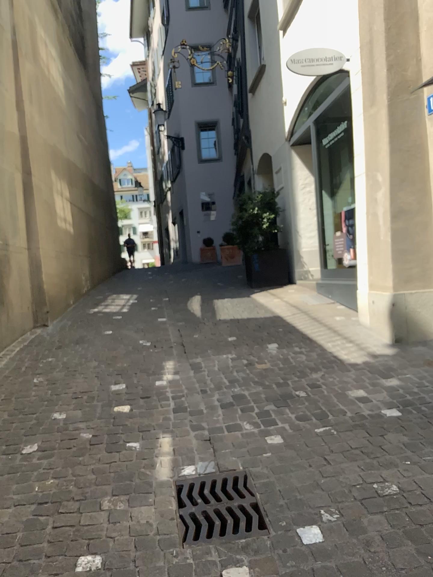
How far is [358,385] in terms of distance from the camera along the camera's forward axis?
3.41 metres

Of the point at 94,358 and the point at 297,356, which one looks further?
the point at 94,358

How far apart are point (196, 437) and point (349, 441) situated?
88 cm

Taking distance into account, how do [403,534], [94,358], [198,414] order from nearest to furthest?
[403,534] < [198,414] < [94,358]

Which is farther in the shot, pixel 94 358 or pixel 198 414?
pixel 94 358

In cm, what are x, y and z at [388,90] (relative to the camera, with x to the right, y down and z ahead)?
(152, -175, 429)

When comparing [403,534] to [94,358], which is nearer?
[403,534]

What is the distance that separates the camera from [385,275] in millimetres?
4309

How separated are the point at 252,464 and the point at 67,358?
8.18 feet

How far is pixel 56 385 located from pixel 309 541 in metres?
2.47

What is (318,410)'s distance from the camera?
3.08 metres

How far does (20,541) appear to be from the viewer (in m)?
2.02

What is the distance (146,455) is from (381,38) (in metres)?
3.98

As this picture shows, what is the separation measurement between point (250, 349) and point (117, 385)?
4.28 feet

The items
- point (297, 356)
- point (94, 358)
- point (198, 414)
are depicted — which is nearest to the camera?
point (198, 414)

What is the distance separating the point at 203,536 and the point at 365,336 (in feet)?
9.51

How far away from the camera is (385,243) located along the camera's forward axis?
4277 millimetres

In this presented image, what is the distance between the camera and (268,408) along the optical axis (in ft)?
10.4

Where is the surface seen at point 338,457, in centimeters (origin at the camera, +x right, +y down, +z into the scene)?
(63, 89, 250)

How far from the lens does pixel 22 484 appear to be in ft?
7.99

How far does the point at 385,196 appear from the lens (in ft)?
14.0

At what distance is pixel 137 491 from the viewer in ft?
7.66

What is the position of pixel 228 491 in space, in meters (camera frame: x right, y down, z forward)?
(0.05, 0.99, 2.33)
